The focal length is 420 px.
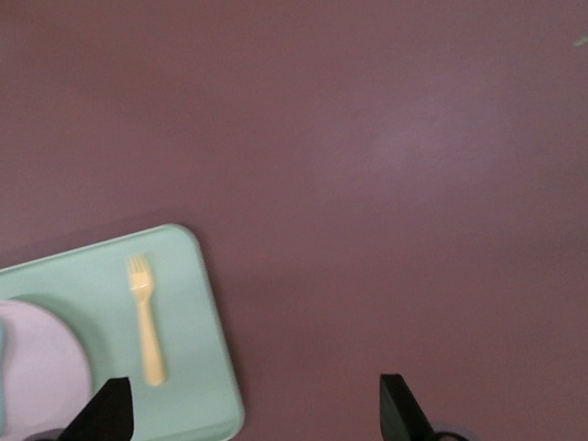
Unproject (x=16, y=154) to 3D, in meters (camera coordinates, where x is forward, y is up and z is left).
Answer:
(0.495, 0.080, 0.332)

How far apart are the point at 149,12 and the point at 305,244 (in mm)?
324

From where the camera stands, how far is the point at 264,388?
0.496 metres

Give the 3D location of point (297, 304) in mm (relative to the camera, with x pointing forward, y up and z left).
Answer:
(492, -98, -4)

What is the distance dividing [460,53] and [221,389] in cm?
47.3

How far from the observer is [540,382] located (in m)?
0.486

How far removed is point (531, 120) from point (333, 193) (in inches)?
9.28

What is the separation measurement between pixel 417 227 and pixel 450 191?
0.179 ft

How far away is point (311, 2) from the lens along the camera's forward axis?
48.1 centimetres

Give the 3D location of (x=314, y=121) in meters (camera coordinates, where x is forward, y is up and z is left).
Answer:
(0.485, 0.113, -0.023)

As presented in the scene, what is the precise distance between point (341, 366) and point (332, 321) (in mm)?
54

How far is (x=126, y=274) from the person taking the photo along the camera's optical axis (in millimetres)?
492

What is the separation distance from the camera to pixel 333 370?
0.493 m

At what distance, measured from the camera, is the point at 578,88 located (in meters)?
0.475

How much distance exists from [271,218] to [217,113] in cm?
13.6

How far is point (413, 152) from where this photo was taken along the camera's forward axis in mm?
482

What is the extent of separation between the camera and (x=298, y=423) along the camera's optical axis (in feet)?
1.628

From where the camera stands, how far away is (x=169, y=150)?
1.610 feet
